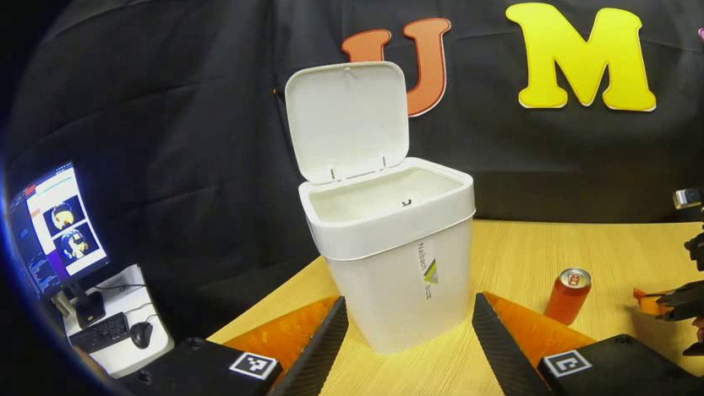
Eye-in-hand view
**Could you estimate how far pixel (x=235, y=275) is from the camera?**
Approximately 86.7 cm.

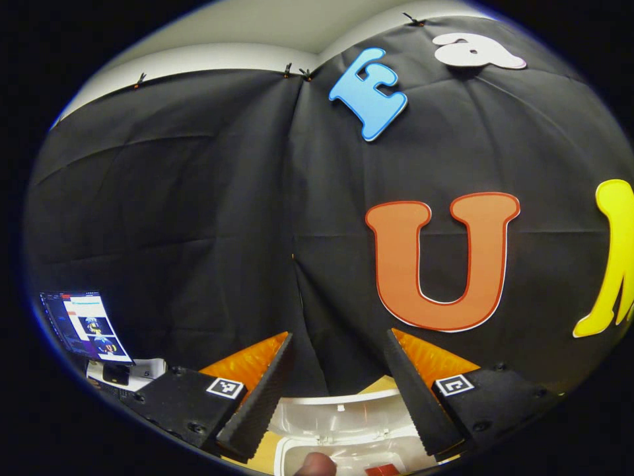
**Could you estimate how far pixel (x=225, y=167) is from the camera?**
Approximately 56.1 cm.

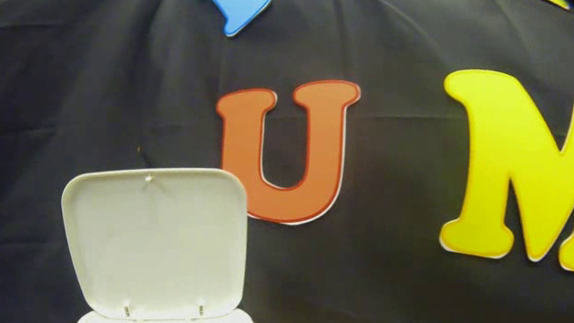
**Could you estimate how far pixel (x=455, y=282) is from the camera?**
Approximately 37.5 cm.

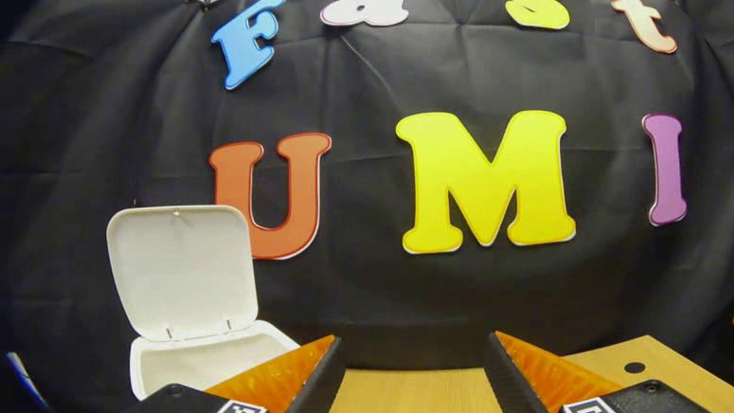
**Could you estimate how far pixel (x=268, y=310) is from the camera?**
Approximately 64.8 cm.

